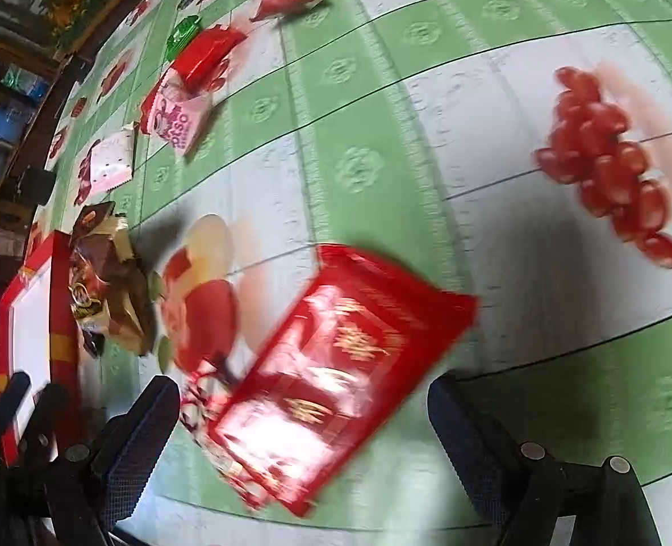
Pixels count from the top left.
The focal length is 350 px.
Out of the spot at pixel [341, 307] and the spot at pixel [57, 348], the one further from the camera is the spot at pixel [57, 348].
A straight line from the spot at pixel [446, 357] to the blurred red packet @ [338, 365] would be 3.9 centimeters long.
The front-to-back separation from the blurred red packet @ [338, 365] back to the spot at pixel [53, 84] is 82.9 centimeters.
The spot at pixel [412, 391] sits 11.7 centimeters from the camera.
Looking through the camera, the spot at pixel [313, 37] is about 18.6 centimeters away.
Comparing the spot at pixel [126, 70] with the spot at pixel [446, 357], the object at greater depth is the spot at pixel [126, 70].
